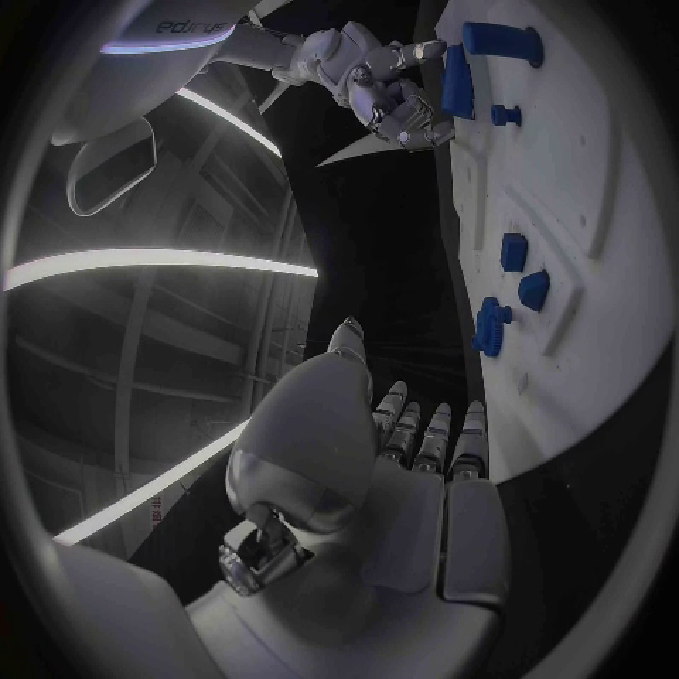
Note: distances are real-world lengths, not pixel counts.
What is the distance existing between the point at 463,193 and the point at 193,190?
267.1 cm

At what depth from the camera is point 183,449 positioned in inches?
73.04

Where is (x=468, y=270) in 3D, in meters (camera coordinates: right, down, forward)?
(0.198, -0.088, 0.255)

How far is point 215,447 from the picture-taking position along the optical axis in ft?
4.32

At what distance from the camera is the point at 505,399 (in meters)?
0.14

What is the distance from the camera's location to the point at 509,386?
0.429 ft

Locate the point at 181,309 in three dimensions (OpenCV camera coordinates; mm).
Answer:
(-1712, -275, 1629)

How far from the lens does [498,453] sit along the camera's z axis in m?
0.14

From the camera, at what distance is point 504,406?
0.459 ft

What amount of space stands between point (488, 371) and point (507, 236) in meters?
0.14

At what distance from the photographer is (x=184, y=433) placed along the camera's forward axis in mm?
1886

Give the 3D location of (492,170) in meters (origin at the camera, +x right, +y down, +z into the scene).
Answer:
(0.139, -0.126, 0.117)

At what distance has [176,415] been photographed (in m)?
1.79

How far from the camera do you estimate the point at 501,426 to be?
5.60 inches
